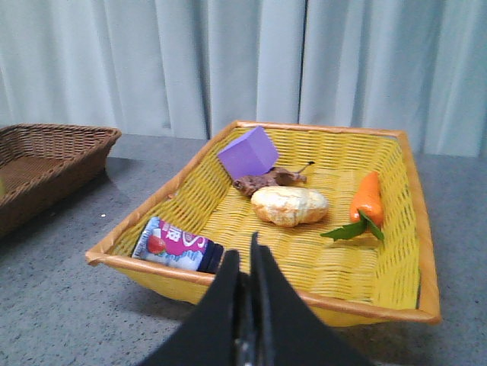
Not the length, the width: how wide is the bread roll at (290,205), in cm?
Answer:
5.0 centimeters, roughly.
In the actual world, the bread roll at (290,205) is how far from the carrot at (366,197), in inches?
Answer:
Somewhere around 3.8 inches.
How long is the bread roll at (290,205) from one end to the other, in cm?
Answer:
About 9.5 centimeters.
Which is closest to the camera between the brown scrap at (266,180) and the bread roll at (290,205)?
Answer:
The bread roll, by the look of it.
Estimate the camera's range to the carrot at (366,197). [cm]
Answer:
It's about 46.2 centimeters away.
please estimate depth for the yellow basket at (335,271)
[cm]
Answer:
Its depth is about 39.8 centimeters.
